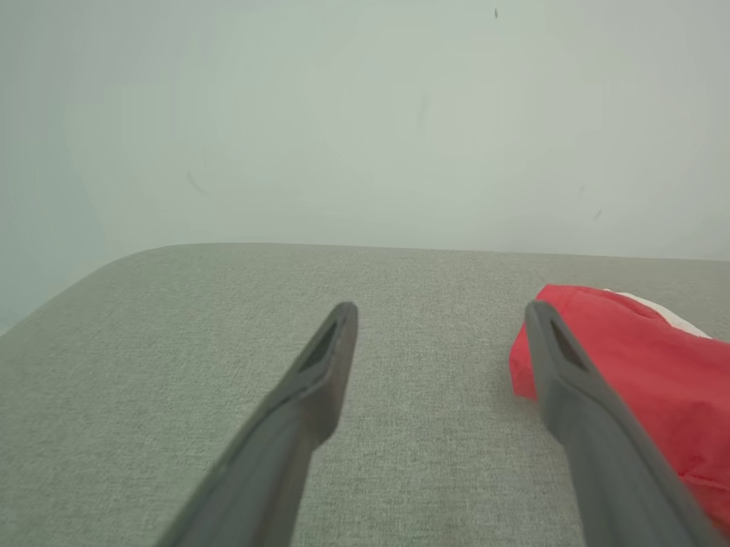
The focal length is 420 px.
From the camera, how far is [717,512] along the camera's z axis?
154 mm

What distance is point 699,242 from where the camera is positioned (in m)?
0.587

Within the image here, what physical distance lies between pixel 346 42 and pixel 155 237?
0.399 m

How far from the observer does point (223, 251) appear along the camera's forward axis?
0.489m

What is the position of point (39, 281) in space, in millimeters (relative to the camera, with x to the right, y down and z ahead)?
(-516, 15, 747)

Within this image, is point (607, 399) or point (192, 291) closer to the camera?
point (607, 399)

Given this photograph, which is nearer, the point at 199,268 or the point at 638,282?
the point at 638,282

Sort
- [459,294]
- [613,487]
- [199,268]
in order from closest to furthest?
[613,487] → [459,294] → [199,268]

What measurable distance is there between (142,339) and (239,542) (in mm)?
318

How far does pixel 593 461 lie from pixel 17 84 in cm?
80.0

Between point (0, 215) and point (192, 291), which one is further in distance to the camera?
point (0, 215)

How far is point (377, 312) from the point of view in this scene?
0.341m

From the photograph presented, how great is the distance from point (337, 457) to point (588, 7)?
589 mm

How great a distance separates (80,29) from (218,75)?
0.574 ft

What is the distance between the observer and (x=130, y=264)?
0.476 meters

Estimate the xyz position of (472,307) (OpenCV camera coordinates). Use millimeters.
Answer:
(89, 28, 340)

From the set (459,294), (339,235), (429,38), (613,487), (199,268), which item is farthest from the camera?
(339,235)

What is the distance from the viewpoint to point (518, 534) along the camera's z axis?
178mm

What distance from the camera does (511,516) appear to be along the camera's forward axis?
186mm

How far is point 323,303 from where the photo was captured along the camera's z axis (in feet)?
1.184

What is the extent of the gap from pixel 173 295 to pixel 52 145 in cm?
41.7

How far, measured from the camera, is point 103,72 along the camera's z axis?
610 mm

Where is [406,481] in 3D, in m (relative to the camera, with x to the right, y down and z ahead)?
(0.021, 0.107, 0.208)
